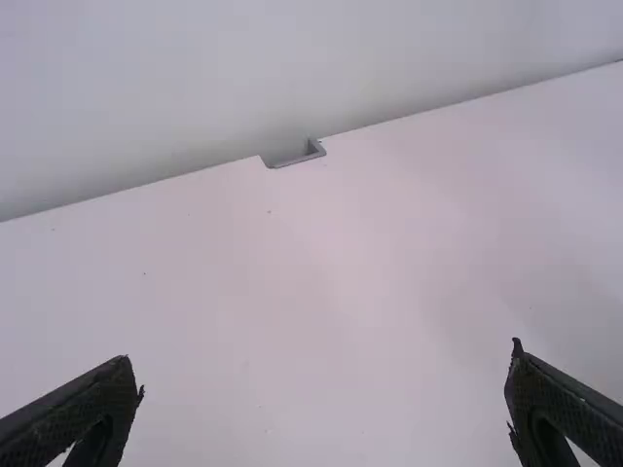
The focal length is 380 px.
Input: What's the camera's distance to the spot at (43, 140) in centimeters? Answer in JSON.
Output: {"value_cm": 32.7}
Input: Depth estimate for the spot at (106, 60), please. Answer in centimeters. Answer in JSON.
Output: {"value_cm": 30.9}
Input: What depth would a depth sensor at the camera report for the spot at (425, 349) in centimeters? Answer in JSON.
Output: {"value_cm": 25.4}
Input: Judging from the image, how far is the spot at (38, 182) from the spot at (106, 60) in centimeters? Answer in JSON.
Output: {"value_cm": 13.3}
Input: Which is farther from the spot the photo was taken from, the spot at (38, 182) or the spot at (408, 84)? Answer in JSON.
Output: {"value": "spot at (408, 84)"}
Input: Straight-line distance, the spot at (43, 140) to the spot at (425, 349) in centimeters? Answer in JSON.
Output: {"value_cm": 35.8}
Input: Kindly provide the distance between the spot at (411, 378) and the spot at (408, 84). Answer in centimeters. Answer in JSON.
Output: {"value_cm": 35.2}
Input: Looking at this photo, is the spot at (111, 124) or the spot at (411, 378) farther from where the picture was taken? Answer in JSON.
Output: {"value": "spot at (111, 124)"}
